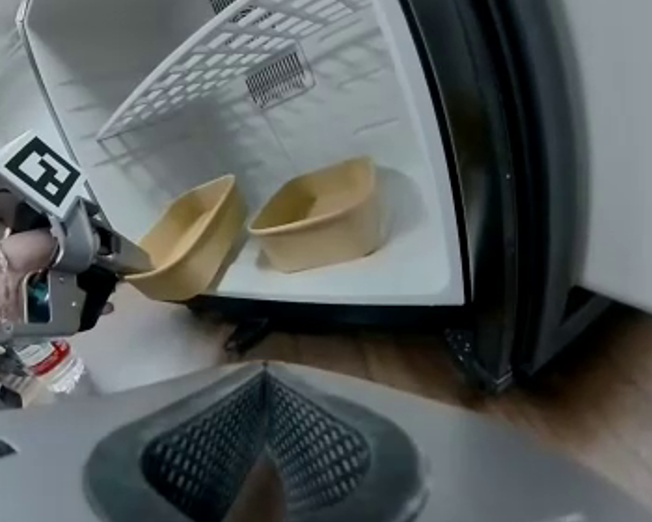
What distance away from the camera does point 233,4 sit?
134 mm

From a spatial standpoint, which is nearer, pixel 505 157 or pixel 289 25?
pixel 505 157

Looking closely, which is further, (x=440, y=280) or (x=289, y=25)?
(x=289, y=25)

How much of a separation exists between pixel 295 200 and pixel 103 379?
334mm

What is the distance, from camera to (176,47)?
332 mm

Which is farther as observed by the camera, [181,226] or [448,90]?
[181,226]

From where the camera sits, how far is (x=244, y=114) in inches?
14.62

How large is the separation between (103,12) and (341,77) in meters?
0.350

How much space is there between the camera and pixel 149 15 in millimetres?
291

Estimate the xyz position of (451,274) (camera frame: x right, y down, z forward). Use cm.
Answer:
(7.4, 0.9, 16.5)

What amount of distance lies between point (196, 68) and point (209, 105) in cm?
18.7

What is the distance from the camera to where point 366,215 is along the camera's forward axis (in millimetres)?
214

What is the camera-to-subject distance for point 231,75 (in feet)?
0.980

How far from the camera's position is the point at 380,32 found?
0.254 m

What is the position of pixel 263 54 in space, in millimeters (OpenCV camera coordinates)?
(-64, -237, 267)

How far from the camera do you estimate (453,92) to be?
0.086m

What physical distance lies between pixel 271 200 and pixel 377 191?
5.12 inches

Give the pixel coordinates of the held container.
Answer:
[183, 239]
